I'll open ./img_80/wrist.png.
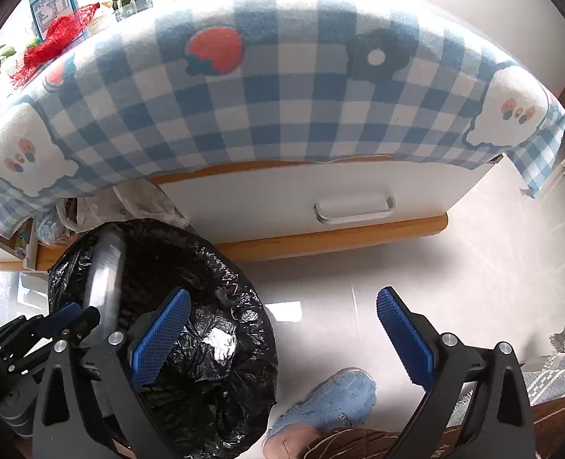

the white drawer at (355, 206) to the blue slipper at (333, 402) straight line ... 345mm
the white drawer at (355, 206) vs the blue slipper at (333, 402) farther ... the blue slipper
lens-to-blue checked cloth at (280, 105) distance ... 94mm
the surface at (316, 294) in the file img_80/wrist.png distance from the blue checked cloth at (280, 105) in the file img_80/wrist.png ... 418mm
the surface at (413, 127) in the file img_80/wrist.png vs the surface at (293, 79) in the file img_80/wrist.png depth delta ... 27mm
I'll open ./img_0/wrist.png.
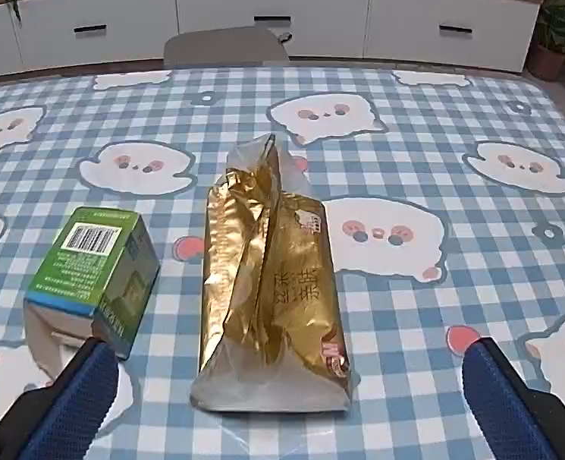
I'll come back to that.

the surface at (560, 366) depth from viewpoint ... 249mm
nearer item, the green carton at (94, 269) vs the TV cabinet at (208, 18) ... the green carton
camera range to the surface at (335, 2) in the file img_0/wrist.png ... 1248mm
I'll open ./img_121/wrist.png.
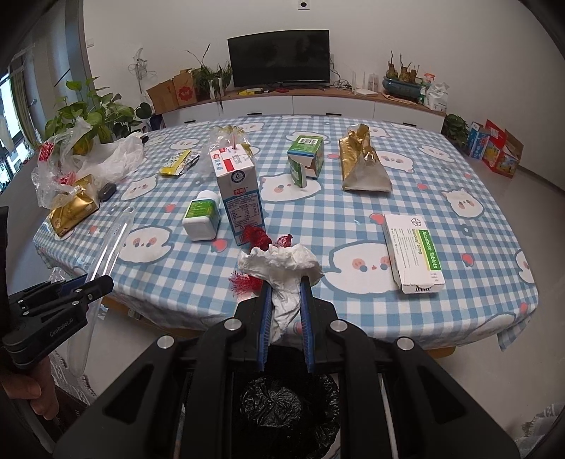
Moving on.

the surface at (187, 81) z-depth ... 1223mm
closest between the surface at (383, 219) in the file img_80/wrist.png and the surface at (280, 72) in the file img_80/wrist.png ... the surface at (280, 72) in the file img_80/wrist.png
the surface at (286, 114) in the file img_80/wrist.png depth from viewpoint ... 99mm
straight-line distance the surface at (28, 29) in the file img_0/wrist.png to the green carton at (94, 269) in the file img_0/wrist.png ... 1409mm
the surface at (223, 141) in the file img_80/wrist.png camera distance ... 112mm
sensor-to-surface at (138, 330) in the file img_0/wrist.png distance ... 270mm
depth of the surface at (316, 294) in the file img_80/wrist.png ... 460mm
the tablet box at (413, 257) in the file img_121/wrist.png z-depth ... 223mm
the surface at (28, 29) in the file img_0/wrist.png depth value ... 1253mm
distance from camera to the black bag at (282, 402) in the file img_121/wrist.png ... 465mm
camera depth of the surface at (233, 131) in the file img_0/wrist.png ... 414mm
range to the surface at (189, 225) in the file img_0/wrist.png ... 332mm
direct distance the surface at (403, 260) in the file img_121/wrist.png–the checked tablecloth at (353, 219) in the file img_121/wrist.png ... 101mm
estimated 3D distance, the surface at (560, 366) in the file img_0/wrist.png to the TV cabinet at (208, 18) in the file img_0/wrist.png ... 1316mm
